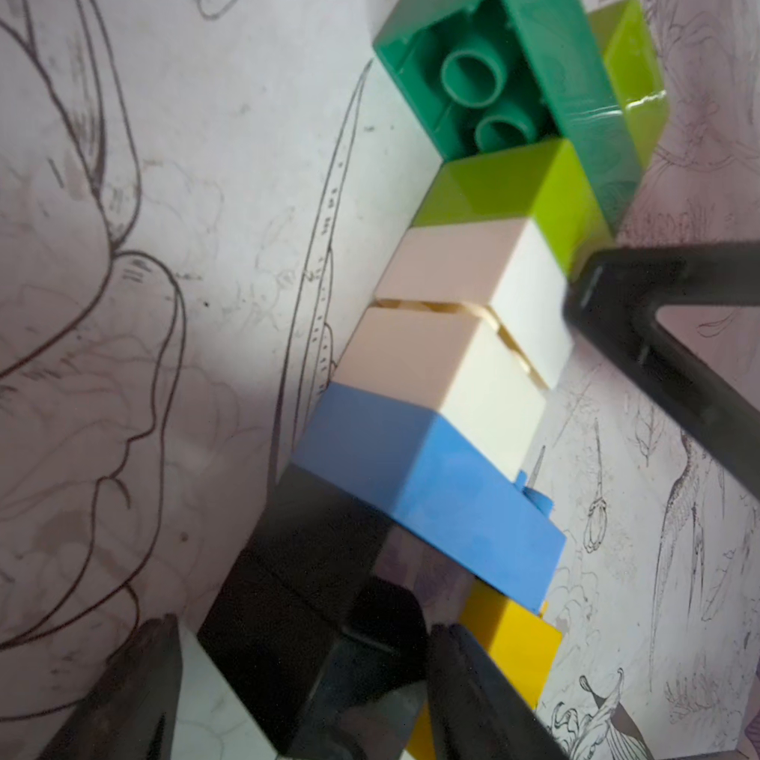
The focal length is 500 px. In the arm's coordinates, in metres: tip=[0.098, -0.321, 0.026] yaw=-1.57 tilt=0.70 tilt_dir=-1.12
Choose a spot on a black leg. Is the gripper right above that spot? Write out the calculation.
Black leg: at (293, 671)
Where the gripper would land: (306, 651)
Gap right in the picture: about -0.007 m
Gap up in the picture: about 0.005 m, after correcting for the viewing angle (in raw pixels, the point is below the landing spot)
Picture right, in the arm's axes = (cos(yaw), sin(yaw)) = (cos(-1.57), sin(-1.57)) = (0.001, -1.000)
Picture up, in the arm's axes = (-sin(yaw), cos(yaw)) = (1.000, 0.001)
Move = gap right * picture right + gap up * picture up = -0.007 * (0.001, -1.000) + 0.005 * (1.000, 0.001) = (0.005, 0.007) m
Target = tip + move = (0.098, -0.321) + (0.005, 0.007) = (0.103, -0.314) m
Distance to move = sqrt(0.005^2 + 0.007^2) = 0.009 m
Lined up (within 0.02 m)? 0.009 < 0.02, so yes
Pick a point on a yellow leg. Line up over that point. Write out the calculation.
Yellow leg: at (511, 640)
Where the gripper would land: (306, 651)
Gap right in the picture: about 0.042 m
Gap up in the picture: about -0.007 m, after correcting for the viewing angle (in raw pixels, the point is above the landing spot)
Picture right, in the arm's axes = (cos(yaw), sin(yaw)) = (cos(-1.57), sin(-1.57)) = (0.001, -1.000)
Picture up, in the arm's axes = (-sin(yaw), cos(yaw)) = (1.000, 0.001)
Move = gap right * picture right + gap up * picture up = 0.042 * (0.001, -1.000) + (-0.007) * (1.000, 0.001) = (-0.007, -0.042) m
Target = tip + move = (0.098, -0.321) + (-0.007, -0.042) = (0.091, -0.363) m
Distance to move = sqrt((-0.007)^2 + (-0.042)^2) = 0.043 m
Lined up to begin with (within 0.02 m)? 0.043 >= 0.02, so no
